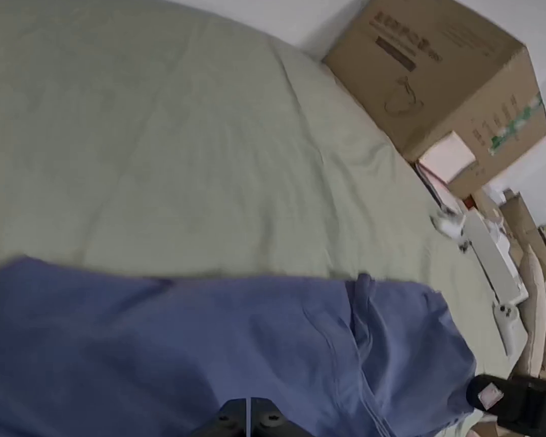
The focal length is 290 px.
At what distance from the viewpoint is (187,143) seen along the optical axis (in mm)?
267

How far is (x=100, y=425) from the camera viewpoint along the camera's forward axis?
0.094 metres

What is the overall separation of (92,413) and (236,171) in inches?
9.14

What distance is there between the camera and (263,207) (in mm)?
264

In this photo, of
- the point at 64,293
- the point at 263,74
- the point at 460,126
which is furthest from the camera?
the point at 460,126

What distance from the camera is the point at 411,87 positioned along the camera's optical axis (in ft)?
2.425

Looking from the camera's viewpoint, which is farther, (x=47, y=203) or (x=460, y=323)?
(x=460, y=323)

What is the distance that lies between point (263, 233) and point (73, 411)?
0.619 feet

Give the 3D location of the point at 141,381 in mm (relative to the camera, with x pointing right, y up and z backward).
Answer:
(-66, -79, -116)

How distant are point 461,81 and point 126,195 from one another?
0.812 m

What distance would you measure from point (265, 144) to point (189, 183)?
0.443ft

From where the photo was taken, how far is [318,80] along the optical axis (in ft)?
2.443

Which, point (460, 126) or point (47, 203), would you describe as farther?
point (460, 126)

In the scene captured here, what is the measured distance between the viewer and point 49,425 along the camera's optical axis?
0.080 metres

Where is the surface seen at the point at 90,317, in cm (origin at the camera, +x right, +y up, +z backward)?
(-9.5, -4.7, -12.3)

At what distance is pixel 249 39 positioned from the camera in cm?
70.6

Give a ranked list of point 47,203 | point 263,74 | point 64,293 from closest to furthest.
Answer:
point 64,293
point 47,203
point 263,74

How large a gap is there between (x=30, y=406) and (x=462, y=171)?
110.5cm

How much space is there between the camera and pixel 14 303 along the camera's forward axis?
0.103m

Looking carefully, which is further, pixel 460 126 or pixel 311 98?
pixel 460 126

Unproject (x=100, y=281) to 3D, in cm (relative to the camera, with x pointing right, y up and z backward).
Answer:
(-9.6, -3.1, -13.9)

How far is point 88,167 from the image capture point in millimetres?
190

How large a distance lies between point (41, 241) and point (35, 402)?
0.313 feet
